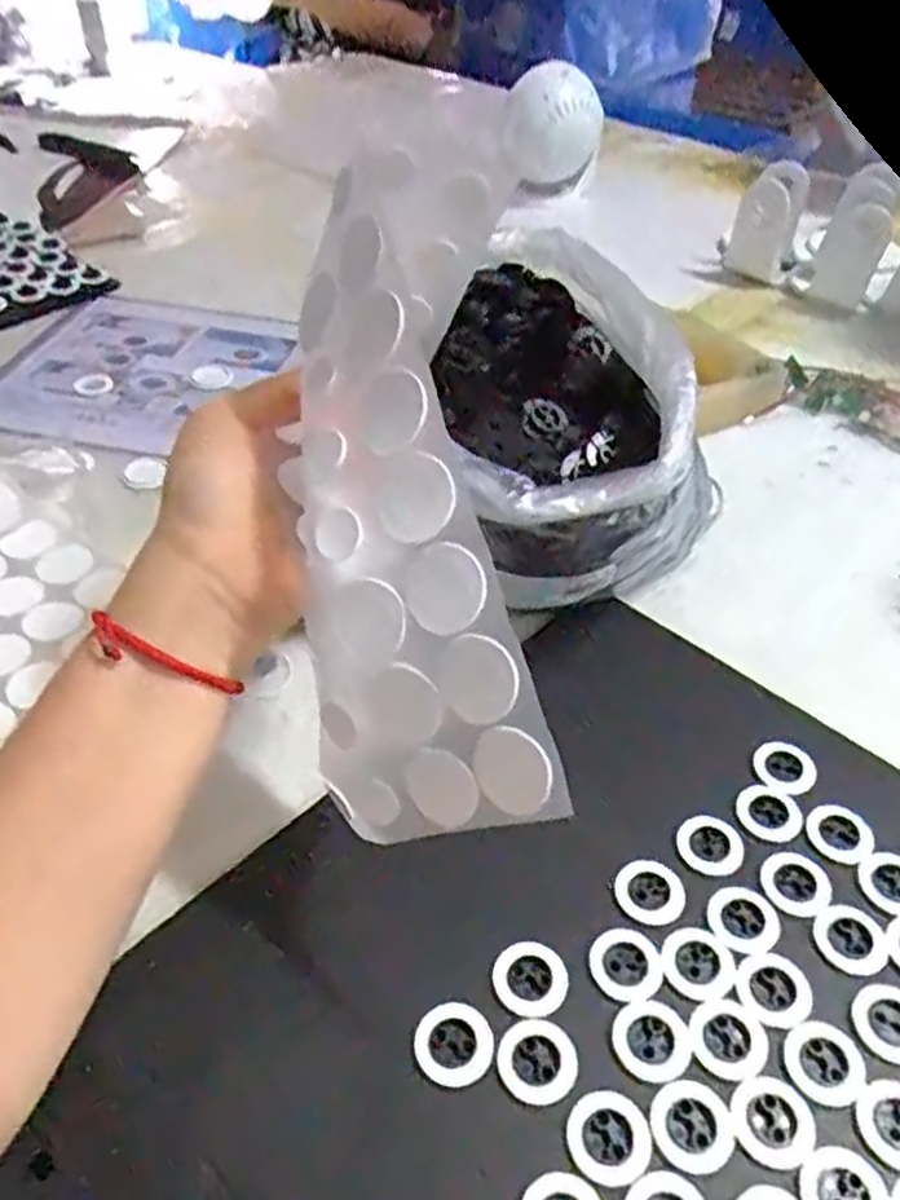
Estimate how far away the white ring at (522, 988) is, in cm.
34.9
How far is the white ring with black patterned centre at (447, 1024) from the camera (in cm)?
33.1
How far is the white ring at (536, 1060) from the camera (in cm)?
32.7
